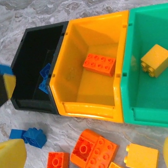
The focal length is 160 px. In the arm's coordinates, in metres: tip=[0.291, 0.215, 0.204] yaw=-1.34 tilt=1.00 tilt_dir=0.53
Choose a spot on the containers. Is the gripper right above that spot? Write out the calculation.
Containers: at (126, 67)
Spot straight below the gripper: (142, 160)
Error right in the image: about 0.003 m
Error up in the image: about 0.116 m
Image right, in the arm's axes = (cos(yaw), sin(yaw)) = (cos(-1.34), sin(-1.34)) = (0.229, -0.973)
Image up, in the arm's axes = (-sin(yaw), cos(yaw)) = (0.973, 0.229)
Move = error right * image right + error up * image up = 0.003 * (0.229, -0.973) + 0.116 * (0.973, 0.229) = (0.114, 0.024) m
Goal = tip + move = (0.291, 0.215) + (0.114, 0.024) = (0.405, 0.239) m
Length of the move = sqrt(0.114^2 + 0.024^2) = 0.116 m
Lined up (within 0.02 m)? 0.116 >= 0.02, so no
